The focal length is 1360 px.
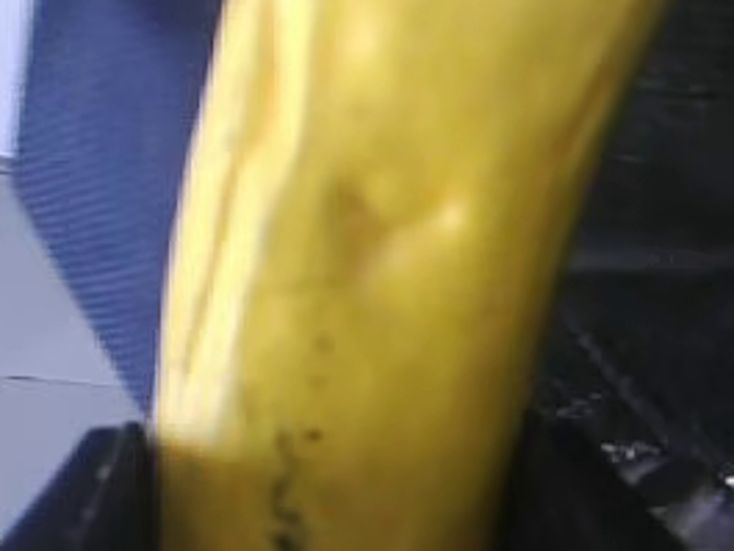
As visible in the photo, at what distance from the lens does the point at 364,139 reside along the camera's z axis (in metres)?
0.101

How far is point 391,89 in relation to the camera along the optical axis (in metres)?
0.099

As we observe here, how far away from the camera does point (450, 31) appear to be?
98 mm

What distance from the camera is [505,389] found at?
0.109 meters

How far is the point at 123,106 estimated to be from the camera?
0.499ft

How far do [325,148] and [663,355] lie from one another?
15.7 centimetres

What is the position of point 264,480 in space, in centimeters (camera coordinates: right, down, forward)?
(-0.8, 1.6, 10.8)

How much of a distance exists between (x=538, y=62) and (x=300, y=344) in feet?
0.092

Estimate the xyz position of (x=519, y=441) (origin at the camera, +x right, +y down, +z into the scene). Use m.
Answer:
(0.013, 0.014, 0.112)

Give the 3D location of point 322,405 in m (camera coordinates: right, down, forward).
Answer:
(-0.003, 0.010, 0.106)

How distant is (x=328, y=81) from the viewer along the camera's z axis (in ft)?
0.327

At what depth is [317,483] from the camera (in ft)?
0.353

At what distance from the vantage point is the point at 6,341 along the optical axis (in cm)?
204.0

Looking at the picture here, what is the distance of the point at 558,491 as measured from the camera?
0.337ft

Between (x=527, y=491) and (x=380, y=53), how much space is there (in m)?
0.035
